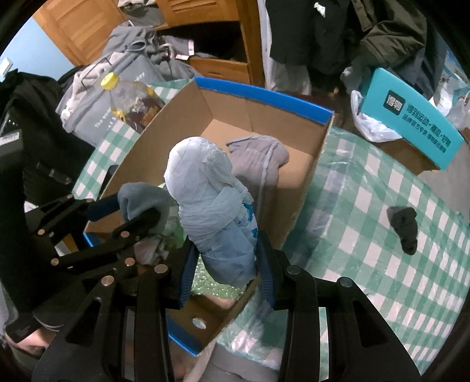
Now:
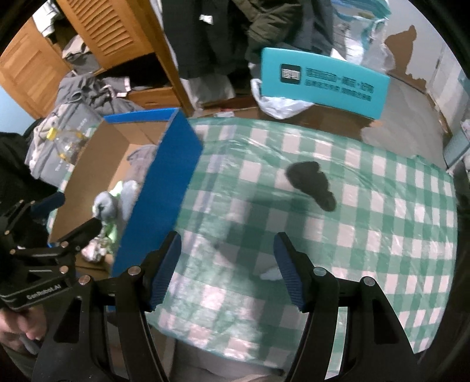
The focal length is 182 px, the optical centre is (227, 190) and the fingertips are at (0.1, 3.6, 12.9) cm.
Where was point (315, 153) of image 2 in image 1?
[409, 197]
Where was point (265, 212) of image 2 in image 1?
[367, 244]
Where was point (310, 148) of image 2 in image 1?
[407, 191]
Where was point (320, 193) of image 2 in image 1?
[410, 238]
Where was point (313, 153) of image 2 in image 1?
[408, 196]
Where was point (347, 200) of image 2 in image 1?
[419, 247]
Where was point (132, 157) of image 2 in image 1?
[239, 144]
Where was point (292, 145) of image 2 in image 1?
[395, 182]
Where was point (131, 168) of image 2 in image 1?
[237, 159]
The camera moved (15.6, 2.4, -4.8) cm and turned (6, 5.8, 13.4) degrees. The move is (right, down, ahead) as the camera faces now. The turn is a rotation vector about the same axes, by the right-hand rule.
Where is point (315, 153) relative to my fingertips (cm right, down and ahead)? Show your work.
Same point in image 1: (409, 197)
Lens distortion: too large to triangulate
Depth by eye ≈ 28.8 cm
Right of the camera ≈ 15.5 cm
Down from the camera ≈ -6.4 cm
Offset = (right, down, depth) − fingertips = (15.5, -6.4, 28.8) − (0.1, 3.6, 12.9) = (15.4, -10.0, 15.9) cm
Between the fingers? no
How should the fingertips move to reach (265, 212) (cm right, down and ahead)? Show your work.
Same point in image 1: (367, 244)
Lens distortion: too large to triangulate
Depth by eye ≈ 27.5 cm
Right of the camera = (x − centre x) × depth ÷ focal length = (265 − 227) × 27.5 ÷ 182 = 5.7 cm
Down from the camera = (y − centre y) × depth ÷ focal length = (212 − 190) × 27.5 ÷ 182 = 3.3 cm
Offset = (right, down, depth) − fingertips = (5.7, 3.3, 27.5) − (0.1, 3.6, 12.9) = (5.6, -0.3, 14.6) cm
Between the fingers? no
